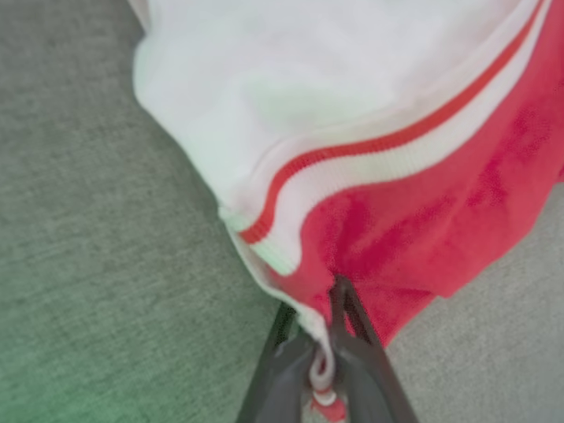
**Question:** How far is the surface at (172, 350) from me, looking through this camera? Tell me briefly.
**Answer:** Depth: 10.0 cm.

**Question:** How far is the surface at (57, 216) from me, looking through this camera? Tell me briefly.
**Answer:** Depth: 9.2 cm.

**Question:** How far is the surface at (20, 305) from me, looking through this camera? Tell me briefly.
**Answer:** Depth: 9.1 cm.

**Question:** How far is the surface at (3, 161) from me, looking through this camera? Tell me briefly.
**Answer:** Depth: 8.9 cm.

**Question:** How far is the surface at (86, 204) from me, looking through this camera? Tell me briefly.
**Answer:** Depth: 9.4 cm.

